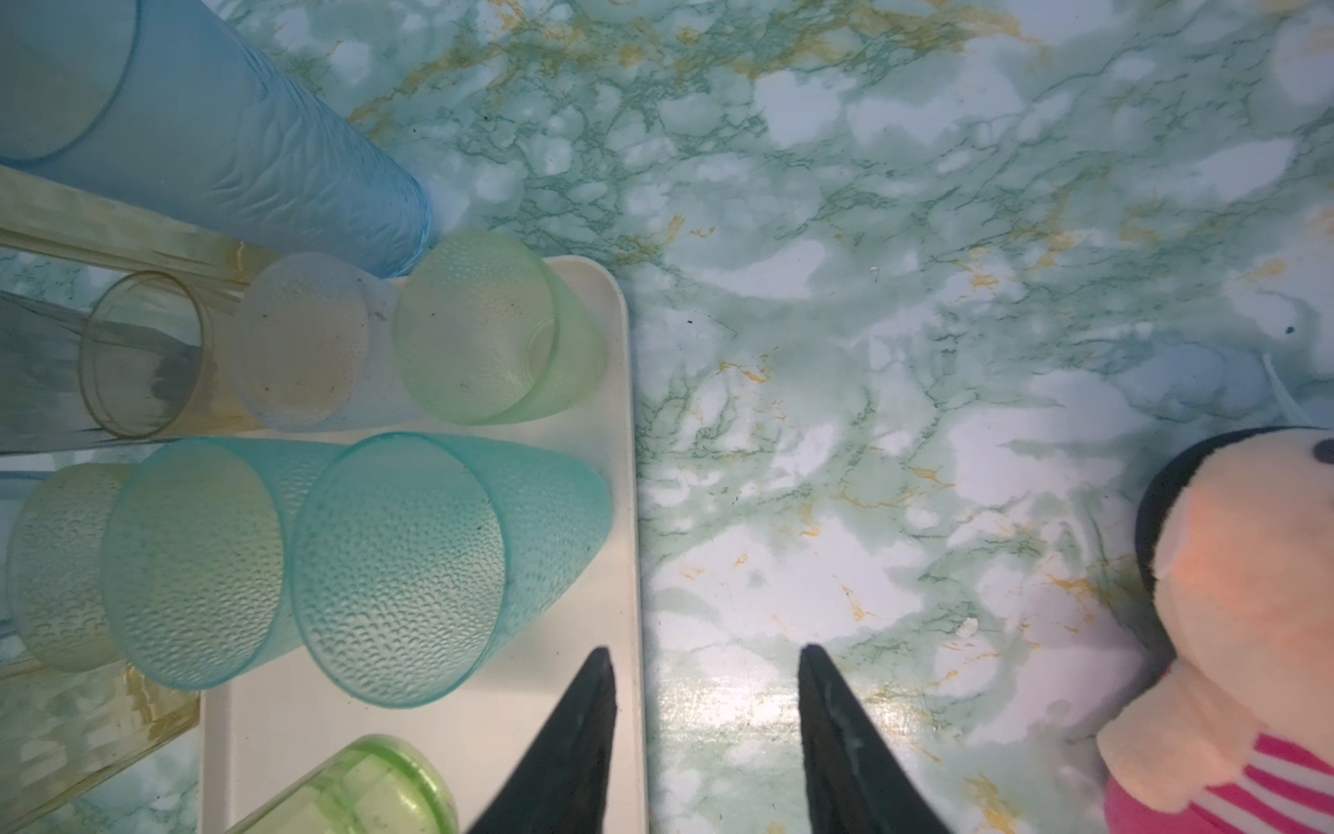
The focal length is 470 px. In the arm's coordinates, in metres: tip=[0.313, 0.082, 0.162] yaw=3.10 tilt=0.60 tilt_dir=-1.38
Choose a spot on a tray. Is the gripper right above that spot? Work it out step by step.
Tray: at (280, 719)
Going straight down, the gripper lands at: (742, 541)
Error right in the picture ≈ -0.278 m
Error up in the picture ≈ -0.103 m
Picture right, in the arm's axes = (cos(yaw), sin(yaw)) = (cos(3.10), sin(3.10)) = (-0.999, 0.042)
Picture up, in the arm's axes = (-sin(yaw), cos(yaw)) = (-0.042, -0.999)
Move = error right × picture right + error up × picture up = -0.278 × (-0.999, 0.042) + (-0.103) × (-0.042, -0.999) = (0.282, 0.091) m
New position = tip + move = (0.313, 0.082) + (0.282, 0.091) = (0.595, 0.173) m
Length of the move = √(0.282² + 0.091²) = 0.296 m
Lined up (within 0.02 m)? 0.296 ≥ 0.02, so no
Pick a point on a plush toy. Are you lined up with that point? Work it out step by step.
Plush toy: at (1216, 748)
Going straight down, the gripper lands at: (742, 541)
Error right in the picture ≈ 0.161 m
Error up in the picture ≈ -0.052 m
Picture right, in the arm's axes = (cos(yaw), sin(yaw)) = (cos(3.10), sin(3.10)) = (-0.999, 0.042)
Picture up, in the arm's axes = (-sin(yaw), cos(yaw)) = (-0.042, -0.999)
Move = error right × picture right + error up × picture up = 0.161 × (-0.999, 0.042) + (-0.052) × (-0.042, -0.999) = (-0.159, 0.059) m
New position = tip + move = (0.313, 0.082) + (-0.159, 0.059) = (0.154, 0.141) m
Length of the move = √((-0.159)² + 0.059²) = 0.170 m
Lined up (within 0.02 m)? 0.170 ≥ 0.02, so no
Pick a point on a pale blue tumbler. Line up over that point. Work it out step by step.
Pale blue tumbler: at (150, 114)
Going straight down, the gripper lands at: (742, 541)
Error right in the picture ≈ -0.188 m
Error up in the picture ≈ 0.147 m
Picture right, in the arm's axes = (cos(yaw), sin(yaw)) = (cos(3.10), sin(3.10)) = (-0.999, 0.042)
Picture up, in the arm's axes = (-sin(yaw), cos(yaw)) = (-0.042, -0.999)
Move = error right × picture right + error up × picture up = -0.188 × (-0.999, 0.042) + 0.147 × (-0.042, -0.999) = (0.182, -0.155) m
New position = tip + move = (0.313, 0.082) + (0.182, -0.155) = (0.495, -0.073) m
Length of the move = √(0.182² + (-0.155)²) = 0.239 m
Lined up before moving (within 0.02 m)? 0.239 ≥ 0.02, so no
